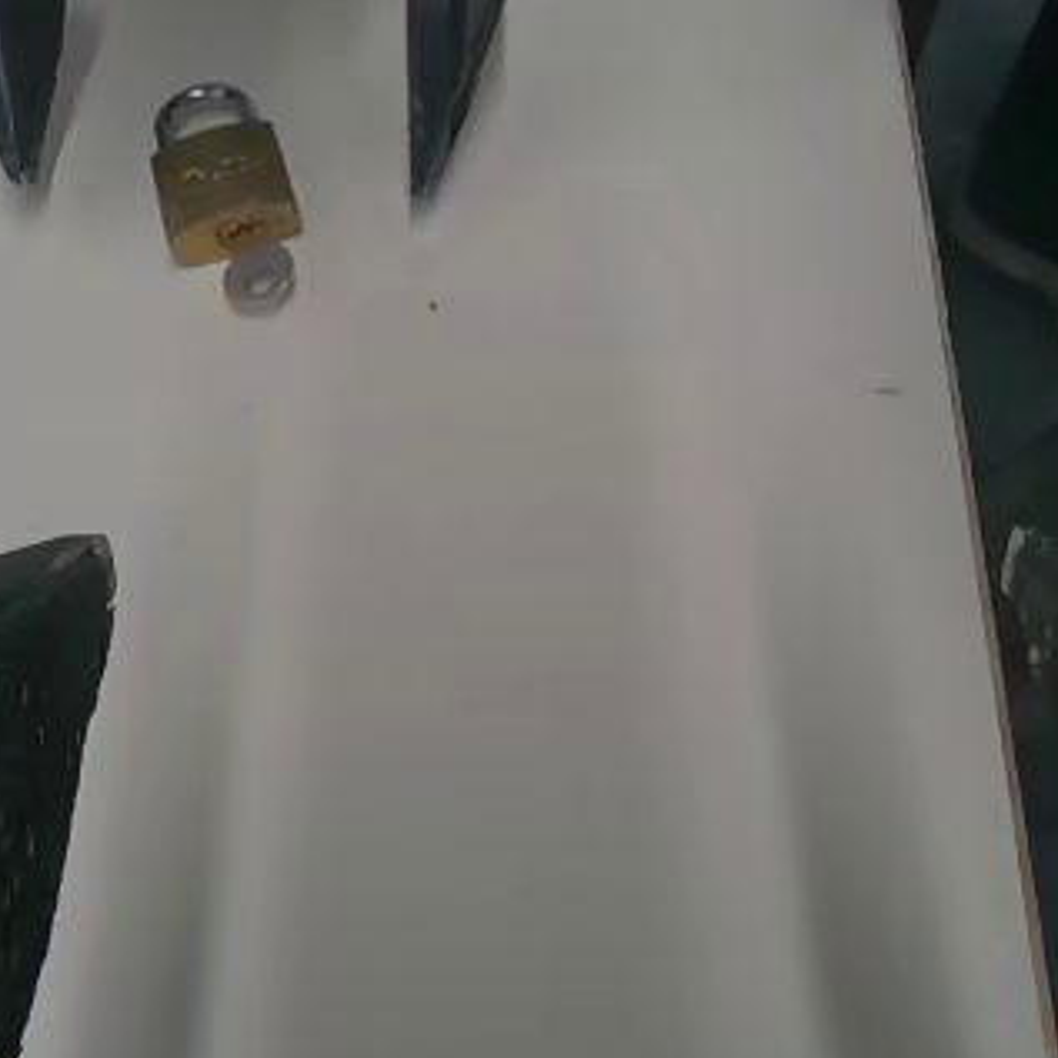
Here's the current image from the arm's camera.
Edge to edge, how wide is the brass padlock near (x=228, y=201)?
Approx. 2.2 centimetres.
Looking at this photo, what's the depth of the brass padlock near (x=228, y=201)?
Approx. 22.7 centimetres.
